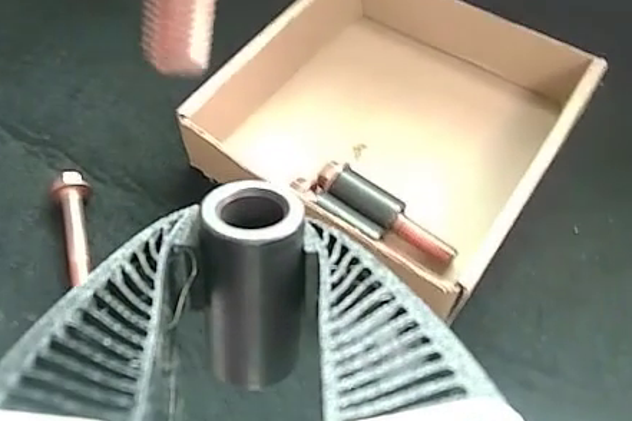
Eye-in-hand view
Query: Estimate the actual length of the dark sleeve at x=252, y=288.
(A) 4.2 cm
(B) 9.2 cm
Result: (A) 4.2 cm
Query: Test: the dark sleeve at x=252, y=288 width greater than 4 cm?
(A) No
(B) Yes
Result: (A) No
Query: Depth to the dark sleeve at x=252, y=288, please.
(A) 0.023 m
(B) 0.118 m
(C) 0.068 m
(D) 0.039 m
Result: (B) 0.118 m
